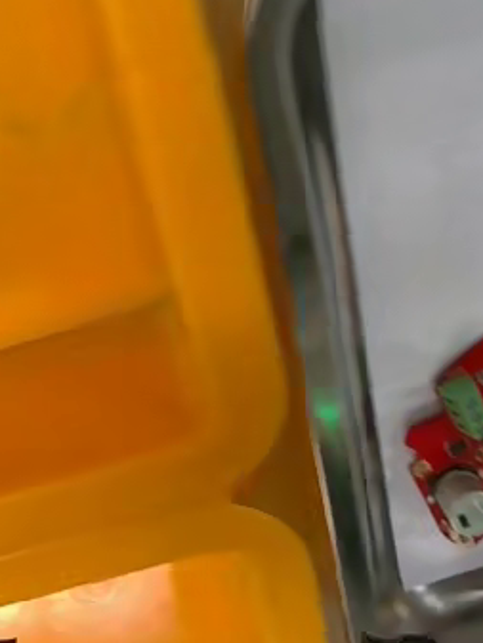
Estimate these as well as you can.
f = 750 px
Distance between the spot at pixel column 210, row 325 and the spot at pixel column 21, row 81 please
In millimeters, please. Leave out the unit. 87
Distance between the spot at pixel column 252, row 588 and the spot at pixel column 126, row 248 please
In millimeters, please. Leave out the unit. 96
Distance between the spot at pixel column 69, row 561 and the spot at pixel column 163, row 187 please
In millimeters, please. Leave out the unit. 89
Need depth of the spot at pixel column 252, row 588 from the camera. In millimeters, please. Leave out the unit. 183
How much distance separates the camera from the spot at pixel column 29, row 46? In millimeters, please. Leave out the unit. 183
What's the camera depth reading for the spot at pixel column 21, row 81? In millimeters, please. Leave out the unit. 186
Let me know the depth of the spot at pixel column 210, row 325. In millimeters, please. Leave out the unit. 151
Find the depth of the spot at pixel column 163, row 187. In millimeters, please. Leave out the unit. 137
